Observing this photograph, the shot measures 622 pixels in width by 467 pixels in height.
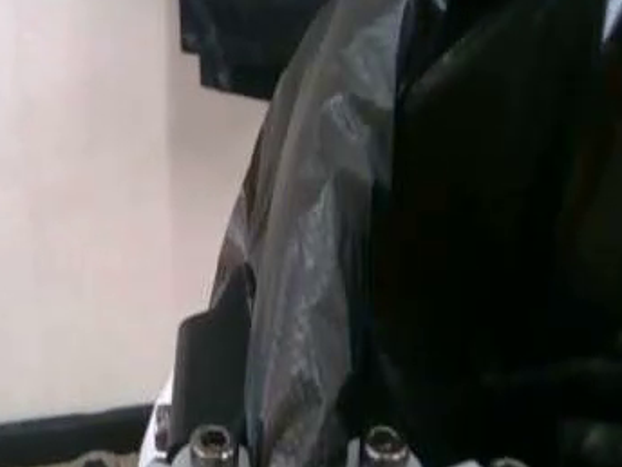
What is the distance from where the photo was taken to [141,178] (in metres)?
0.476

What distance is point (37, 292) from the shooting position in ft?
1.597

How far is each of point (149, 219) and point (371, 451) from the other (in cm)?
43.4

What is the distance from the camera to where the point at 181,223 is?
50.8 cm

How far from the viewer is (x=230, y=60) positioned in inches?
14.34

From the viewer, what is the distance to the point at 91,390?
557mm

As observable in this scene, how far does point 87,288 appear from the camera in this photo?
0.505 metres

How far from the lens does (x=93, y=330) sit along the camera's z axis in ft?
1.724

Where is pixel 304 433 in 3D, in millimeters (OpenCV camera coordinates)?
(-1, 24, 91)

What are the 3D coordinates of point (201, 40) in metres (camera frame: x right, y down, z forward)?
(-0.067, -0.088, 0.360)

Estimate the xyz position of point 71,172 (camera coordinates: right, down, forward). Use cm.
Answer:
(-19.1, -3.7, 45.1)

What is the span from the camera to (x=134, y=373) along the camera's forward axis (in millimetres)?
567

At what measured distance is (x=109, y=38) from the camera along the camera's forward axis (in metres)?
0.417

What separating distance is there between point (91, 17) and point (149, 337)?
242 mm
